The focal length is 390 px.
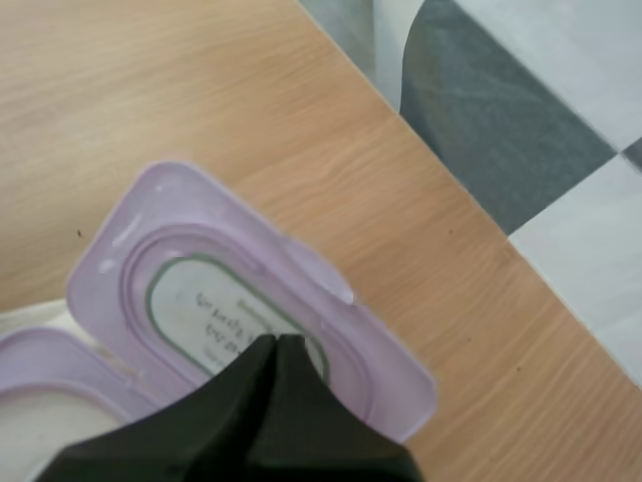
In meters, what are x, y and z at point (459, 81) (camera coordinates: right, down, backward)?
(0.093, -0.112, -0.264)

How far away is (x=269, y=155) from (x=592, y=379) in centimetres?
24.7

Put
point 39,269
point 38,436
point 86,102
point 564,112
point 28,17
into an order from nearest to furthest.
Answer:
point 38,436 < point 39,269 < point 564,112 < point 86,102 < point 28,17

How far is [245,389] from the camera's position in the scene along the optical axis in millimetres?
79

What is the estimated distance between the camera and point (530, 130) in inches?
9.51

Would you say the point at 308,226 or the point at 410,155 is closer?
the point at 308,226

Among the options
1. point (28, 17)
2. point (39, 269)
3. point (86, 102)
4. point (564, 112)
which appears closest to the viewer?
point (39, 269)

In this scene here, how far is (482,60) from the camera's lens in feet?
0.817

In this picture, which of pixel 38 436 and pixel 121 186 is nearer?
pixel 38 436

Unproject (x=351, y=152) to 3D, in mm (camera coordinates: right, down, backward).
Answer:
(20, -66, -276)

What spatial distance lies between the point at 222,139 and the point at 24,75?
134 millimetres

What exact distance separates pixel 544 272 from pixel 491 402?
9.9cm

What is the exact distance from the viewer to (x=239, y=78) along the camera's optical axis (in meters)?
0.286

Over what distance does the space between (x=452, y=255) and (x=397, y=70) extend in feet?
0.505

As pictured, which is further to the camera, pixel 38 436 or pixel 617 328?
pixel 617 328

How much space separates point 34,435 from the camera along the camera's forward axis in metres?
0.160

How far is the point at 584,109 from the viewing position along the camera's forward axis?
21.9cm

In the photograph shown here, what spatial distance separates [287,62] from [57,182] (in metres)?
0.182

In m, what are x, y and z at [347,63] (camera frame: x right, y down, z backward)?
(0.020, -0.147, -0.314)

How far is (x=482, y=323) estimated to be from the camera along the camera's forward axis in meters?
0.237

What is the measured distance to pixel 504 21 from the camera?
233 mm

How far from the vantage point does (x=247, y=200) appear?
244mm

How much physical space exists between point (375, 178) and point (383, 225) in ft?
0.122
